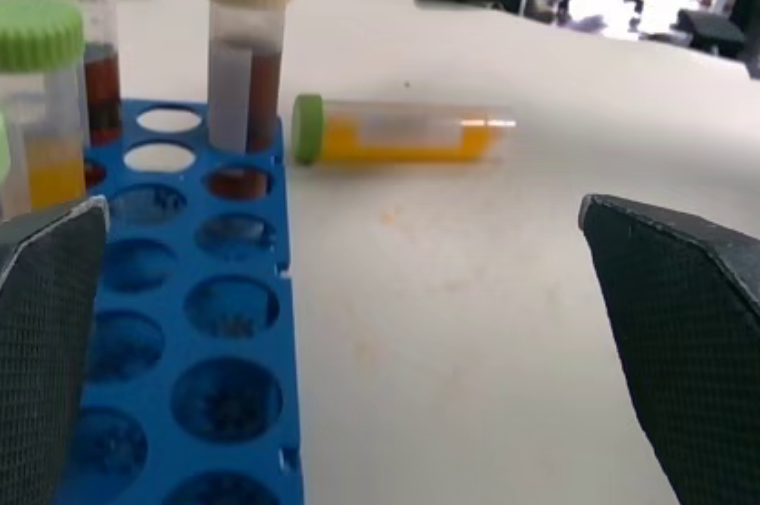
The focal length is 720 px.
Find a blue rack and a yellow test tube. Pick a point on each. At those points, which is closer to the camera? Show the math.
Blue rack: at (179, 496), depth ≈ 15.5 cm
Yellow test tube: at (370, 133), depth ≈ 36.0 cm
Compare the depths: 15.5 < 36.0
Closer: blue rack
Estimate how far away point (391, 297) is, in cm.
28.1
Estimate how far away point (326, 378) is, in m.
0.24
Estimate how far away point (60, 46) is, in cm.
19.4
